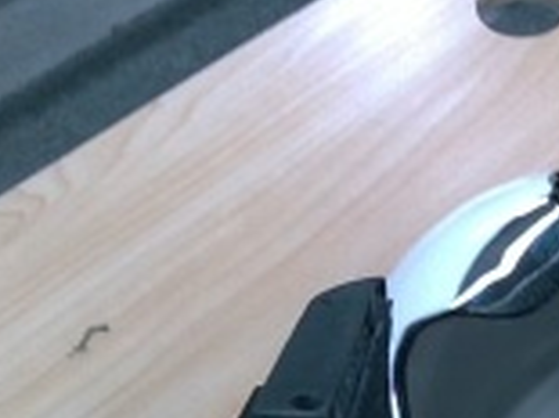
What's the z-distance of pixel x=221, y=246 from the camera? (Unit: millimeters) 359 mm
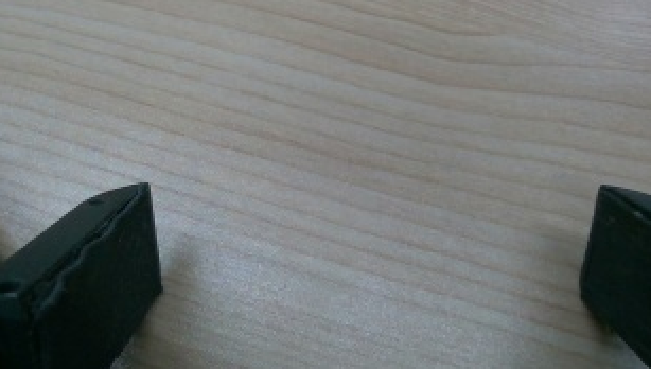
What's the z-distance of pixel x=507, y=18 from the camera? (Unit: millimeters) 130 mm
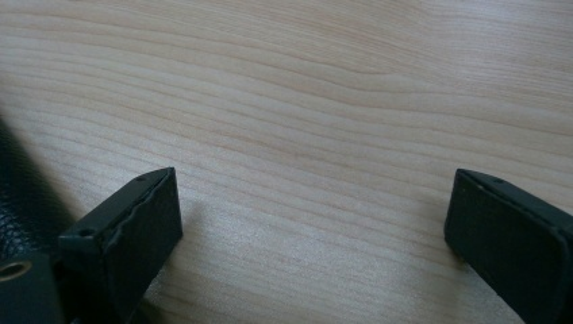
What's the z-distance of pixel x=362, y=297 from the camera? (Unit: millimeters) 89 mm
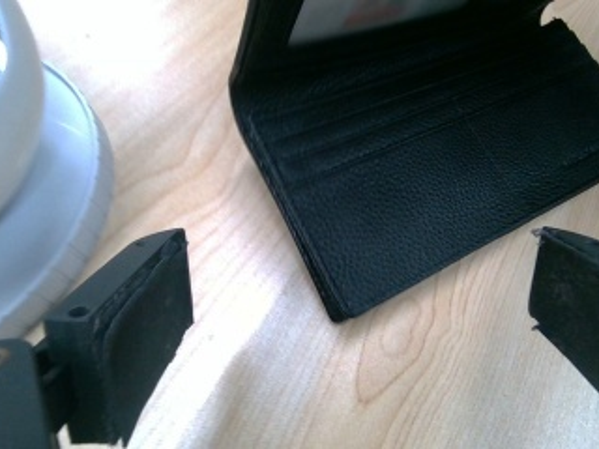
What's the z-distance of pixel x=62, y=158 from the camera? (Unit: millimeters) 170 mm
